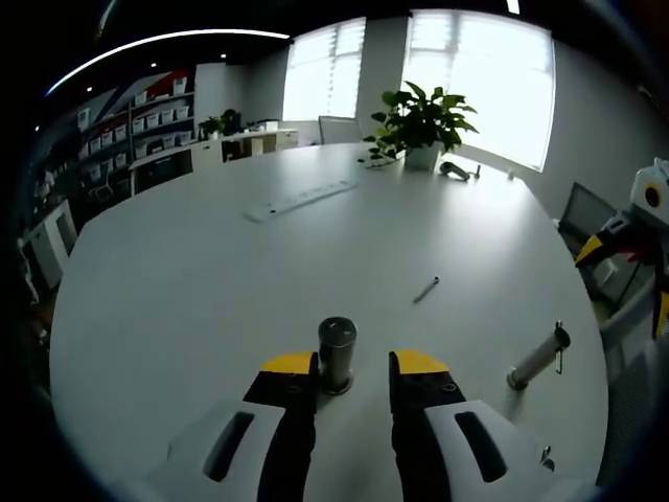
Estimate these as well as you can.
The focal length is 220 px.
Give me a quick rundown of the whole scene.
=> A two-fingered gripper with yellow tips is reaching over a big white table in an office-like room. A few metal cylindrical parts and a small thin piece lie on the table, with a leafy plant and a long pale strip farther back. Bright windows are behind it, shelves of bins are on the left, and part of another gripper shows at the right edge.
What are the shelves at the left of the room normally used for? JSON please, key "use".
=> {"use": "storing and organizing items"}
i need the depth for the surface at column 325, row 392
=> Approximately 13.5cm
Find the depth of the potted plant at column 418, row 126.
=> Approximately 67.4cm
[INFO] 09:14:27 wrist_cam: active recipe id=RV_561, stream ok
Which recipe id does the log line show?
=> The log line shows recipe id RV_561.
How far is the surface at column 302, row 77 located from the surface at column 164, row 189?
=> Approximately 365.5cm
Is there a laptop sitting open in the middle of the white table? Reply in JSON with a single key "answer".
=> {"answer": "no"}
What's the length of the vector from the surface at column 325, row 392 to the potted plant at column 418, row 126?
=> Approximately 82.4cm
